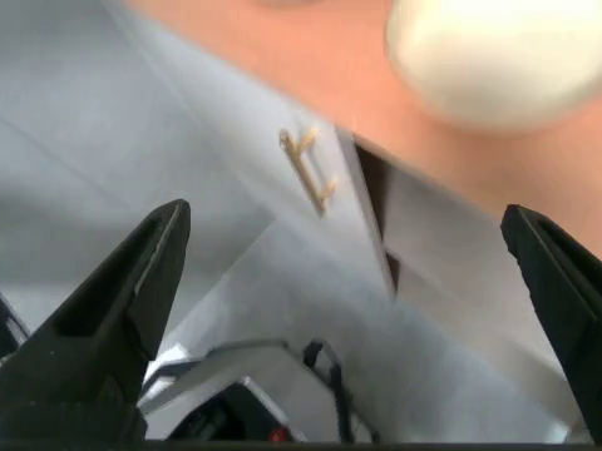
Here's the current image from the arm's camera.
Prompt: Which of these is closer to the viewer: the surface at (275, 144) or the dish at (511, 57)?
Response: The dish at (511, 57), by the look of it.

Prompt: does the camera sit more than 450 millimetres from the surface at (28, 311)
Response: Yes.

Prompt: nearer the camera? the surface at (161, 34) or the surface at (222, 118)
Response: Pretty sure it's the surface at (161, 34).

